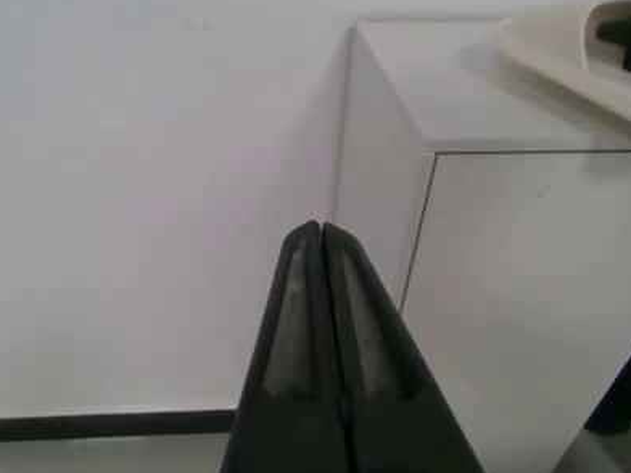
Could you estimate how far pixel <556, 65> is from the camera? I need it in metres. 0.421
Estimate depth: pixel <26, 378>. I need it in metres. 0.801
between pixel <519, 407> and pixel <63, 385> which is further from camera pixel <63, 385>
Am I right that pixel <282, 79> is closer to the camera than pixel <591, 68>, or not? no
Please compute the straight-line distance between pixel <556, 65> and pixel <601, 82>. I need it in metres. 0.040
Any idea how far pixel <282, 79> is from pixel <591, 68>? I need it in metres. 0.296
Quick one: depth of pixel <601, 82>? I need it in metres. 0.394
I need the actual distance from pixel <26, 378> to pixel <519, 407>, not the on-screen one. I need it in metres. 0.725
